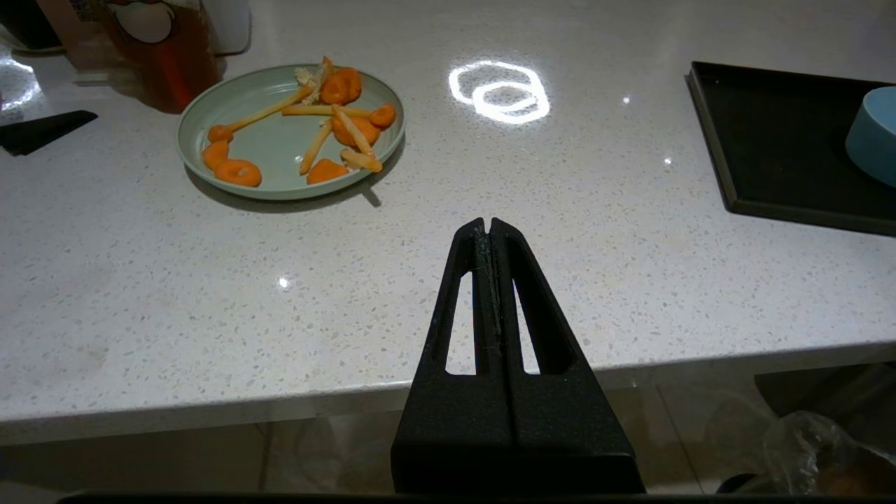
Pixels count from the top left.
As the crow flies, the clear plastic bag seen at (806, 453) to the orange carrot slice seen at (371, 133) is 93.2cm.
